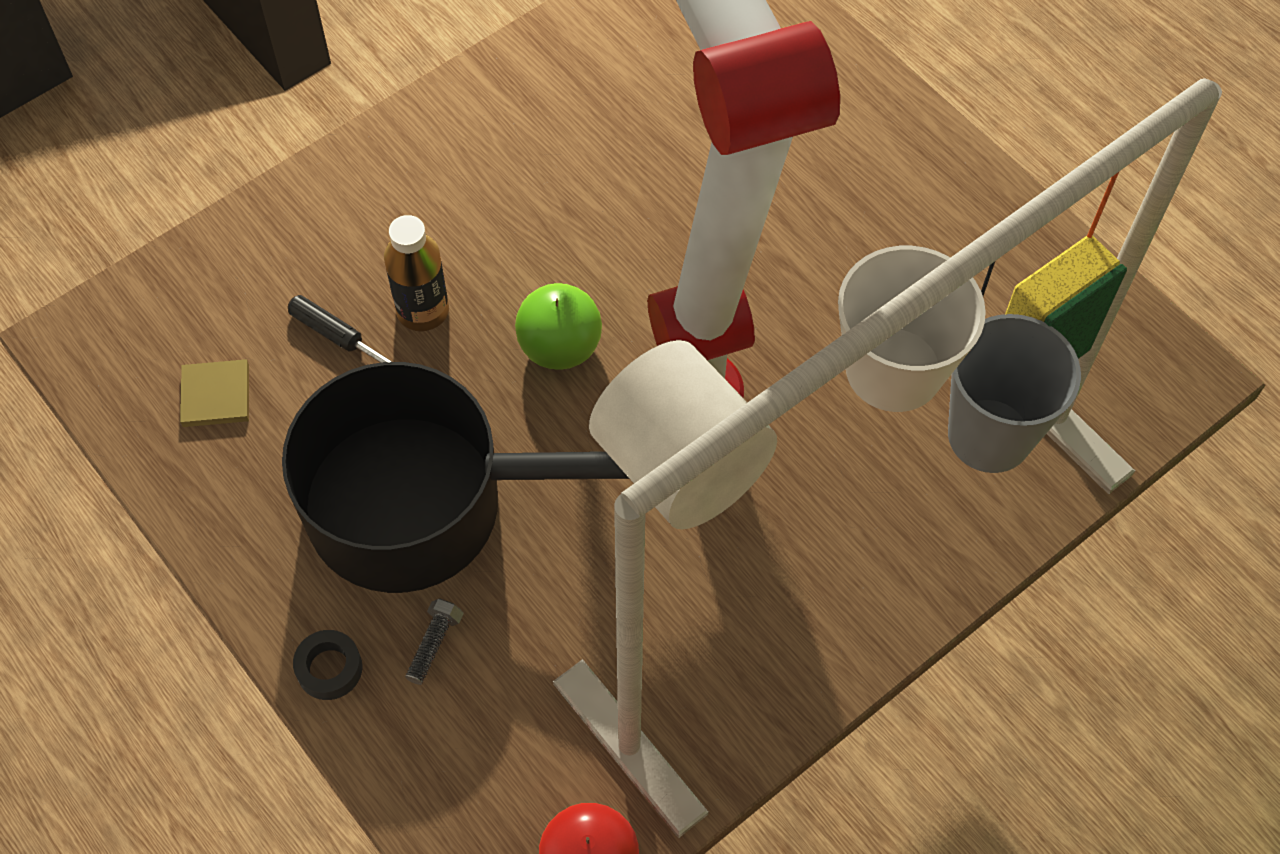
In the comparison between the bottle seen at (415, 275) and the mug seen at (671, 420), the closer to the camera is the mug.
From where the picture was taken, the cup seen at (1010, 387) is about 1.2 m away.
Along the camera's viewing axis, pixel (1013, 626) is 2.4 m out.
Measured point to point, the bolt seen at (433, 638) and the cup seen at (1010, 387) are 0.5 m apart.
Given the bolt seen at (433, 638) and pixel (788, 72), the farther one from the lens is the bolt seen at (433, 638).
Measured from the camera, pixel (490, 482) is 1.4 m away.
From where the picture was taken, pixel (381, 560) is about 1.4 m away.
